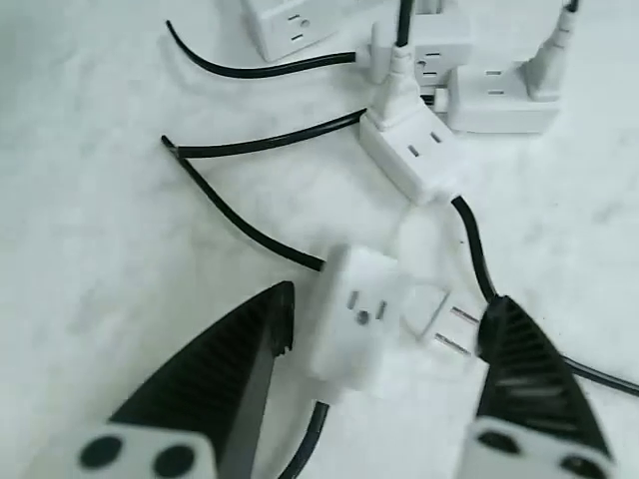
- Not the pixel distance, the real one: how far is the white socket block at pixel column 351, row 323 from the white plug at pixel column 394, row 75, in millimeters?
- Approximately 98 millimetres
- Not the pixel distance, the real one: how far is the loose two-prong plug at pixel column 428, row 308 from the surface at column 160, row 235, in millimeters?
- Approximately 125 millimetres
- Not the pixel distance, the real one: how far is the surface at column 559, row 330 from the surface at column 80, row 283, in millimeters?
- Approximately 204 millimetres
- Not the pixel distance, the real one: how far is the surface at column 516, row 126 from the surface at column 368, row 114, in millimeters?
- Approximately 70 millimetres
